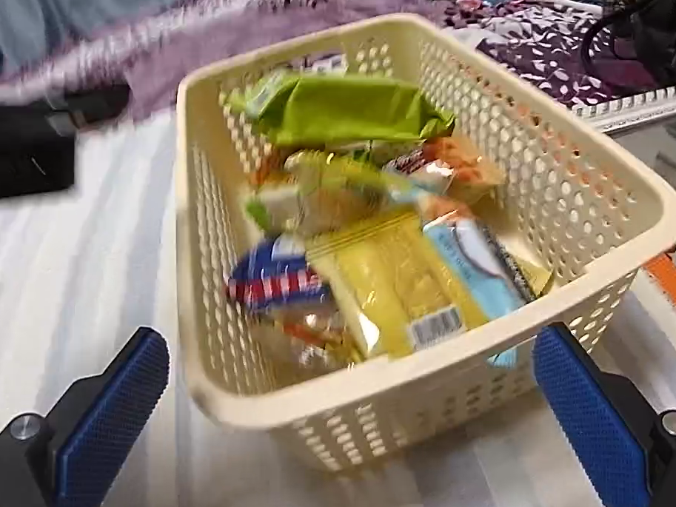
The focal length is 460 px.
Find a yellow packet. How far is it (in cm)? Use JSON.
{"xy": [395, 290], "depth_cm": 17.2}
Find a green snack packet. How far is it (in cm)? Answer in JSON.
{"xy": [288, 106], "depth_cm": 26.3}
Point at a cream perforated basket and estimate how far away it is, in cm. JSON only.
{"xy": [580, 206], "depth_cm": 20.6}
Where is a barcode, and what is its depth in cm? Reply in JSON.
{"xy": [428, 330], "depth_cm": 16.1}
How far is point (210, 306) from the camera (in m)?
0.17
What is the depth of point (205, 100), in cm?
32.9
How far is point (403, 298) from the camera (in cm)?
16.9
